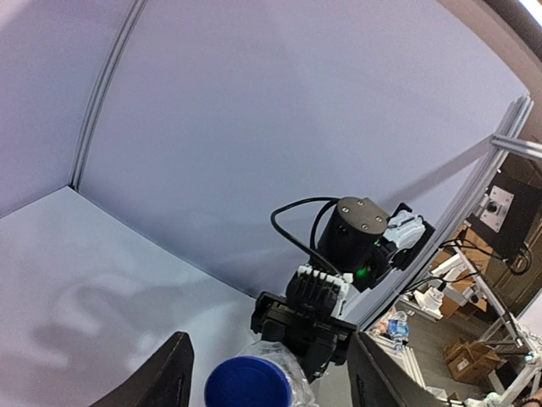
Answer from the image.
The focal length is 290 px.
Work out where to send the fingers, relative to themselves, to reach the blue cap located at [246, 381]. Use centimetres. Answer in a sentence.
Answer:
Shift 0.8 cm left, 0.6 cm down and 1.1 cm back.
